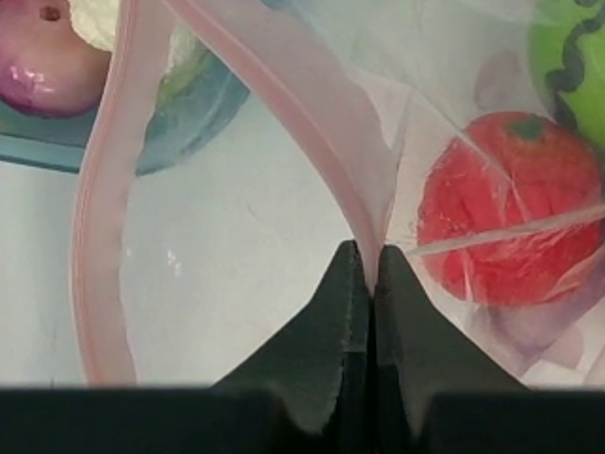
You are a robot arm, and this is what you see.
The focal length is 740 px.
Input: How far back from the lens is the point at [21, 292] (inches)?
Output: 20.0
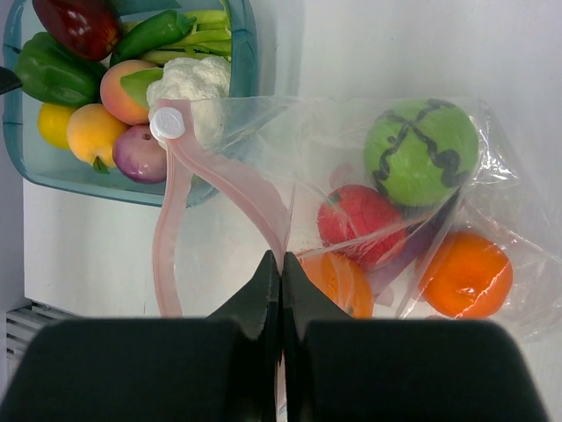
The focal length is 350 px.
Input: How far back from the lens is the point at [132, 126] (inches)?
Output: 17.0
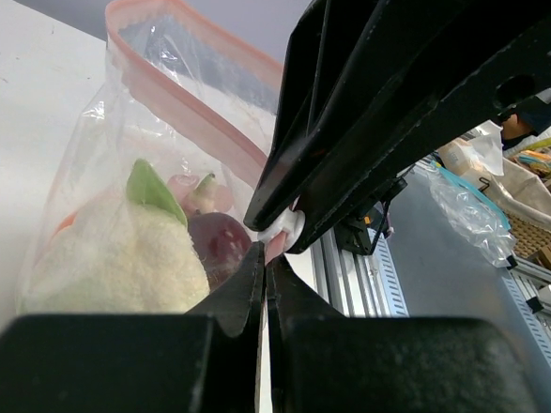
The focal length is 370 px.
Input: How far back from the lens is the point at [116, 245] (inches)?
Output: 8.4
